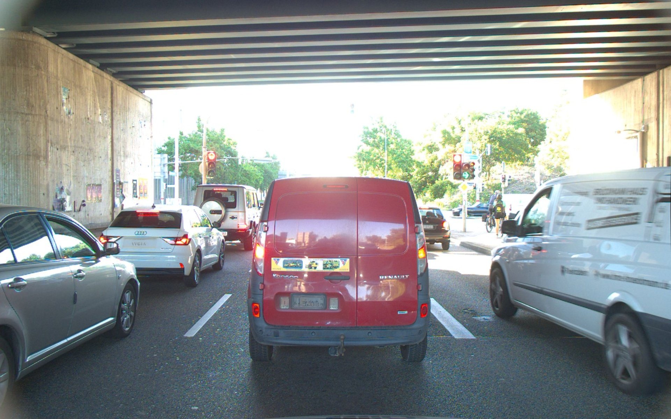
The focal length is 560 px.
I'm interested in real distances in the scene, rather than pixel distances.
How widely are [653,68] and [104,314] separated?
55.1 ft

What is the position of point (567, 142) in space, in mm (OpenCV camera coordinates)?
(7517, -2019, 18718)

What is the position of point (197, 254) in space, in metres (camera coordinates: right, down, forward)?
(-2.57, 0.82, 10.10)

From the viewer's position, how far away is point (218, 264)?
1252 centimetres

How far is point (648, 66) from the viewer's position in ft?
55.5

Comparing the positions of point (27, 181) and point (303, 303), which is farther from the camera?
point (27, 181)

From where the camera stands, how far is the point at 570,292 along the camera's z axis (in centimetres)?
588

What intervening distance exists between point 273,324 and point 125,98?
47.2 feet

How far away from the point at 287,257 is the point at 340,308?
2.13 feet

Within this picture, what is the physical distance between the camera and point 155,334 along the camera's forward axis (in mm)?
6567

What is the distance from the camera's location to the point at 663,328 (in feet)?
14.2

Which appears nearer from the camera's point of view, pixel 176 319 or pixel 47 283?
pixel 47 283

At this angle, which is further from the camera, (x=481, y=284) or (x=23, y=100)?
(x=23, y=100)

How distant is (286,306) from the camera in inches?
197

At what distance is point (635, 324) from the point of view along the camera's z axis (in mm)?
4806

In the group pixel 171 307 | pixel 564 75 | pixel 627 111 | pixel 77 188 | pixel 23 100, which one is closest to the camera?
pixel 171 307

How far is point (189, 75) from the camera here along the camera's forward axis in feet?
57.7

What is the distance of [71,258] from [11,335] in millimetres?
1359

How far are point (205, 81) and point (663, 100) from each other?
13359 mm

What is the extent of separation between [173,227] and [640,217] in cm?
739

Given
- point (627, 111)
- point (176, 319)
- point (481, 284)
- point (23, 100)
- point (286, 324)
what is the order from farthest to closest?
point (627, 111) > point (23, 100) > point (481, 284) > point (176, 319) > point (286, 324)

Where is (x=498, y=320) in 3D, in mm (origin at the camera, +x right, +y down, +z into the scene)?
(2102, 1463, 7552)

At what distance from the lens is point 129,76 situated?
17.6 m
